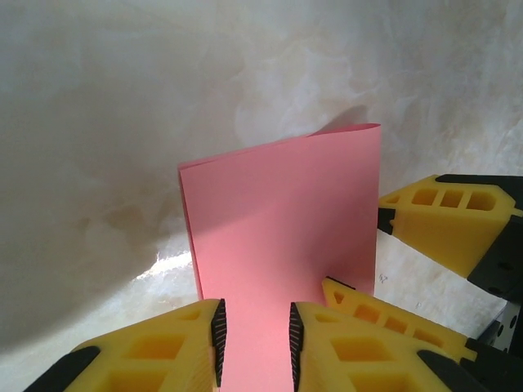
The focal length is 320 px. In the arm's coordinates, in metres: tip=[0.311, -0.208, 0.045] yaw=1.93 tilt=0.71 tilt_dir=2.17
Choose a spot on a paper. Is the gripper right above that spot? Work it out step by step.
Paper: pixel (282, 221)
Spot straight below the gripper: (202, 272)
Error right in the image ≈ 0.037 m
Error up in the image ≈ 0.012 m
Image right, in the arm's axes = (cos(yaw), sin(yaw)) = (cos(1.93), sin(1.93)) = (-0.352, 0.936)
Image up, in the arm's axes = (-sin(yaw), cos(yaw)) = (-0.936, -0.352)
Move = error right × image right + error up × image up = 0.037 × (-0.352, 0.936) + 0.012 × (-0.936, -0.352) = (-0.024, 0.030) m
New position = tip + move = (0.311, -0.208) + (-0.024, 0.030) = (0.287, -0.178) m
Distance to move = √((-0.024)² + 0.030²) = 0.038 m
Lined up (within 0.02 m)? 0.038 ≥ 0.02, so no
